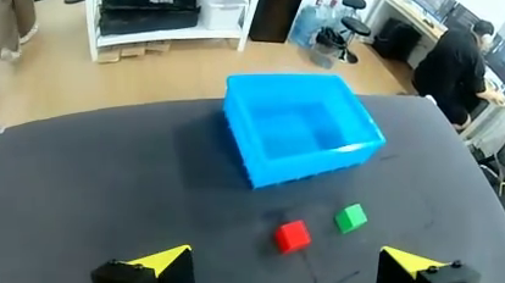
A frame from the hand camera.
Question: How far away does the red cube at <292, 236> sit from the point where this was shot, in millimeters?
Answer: 300 mm.

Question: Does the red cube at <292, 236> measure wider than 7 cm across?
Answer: No.

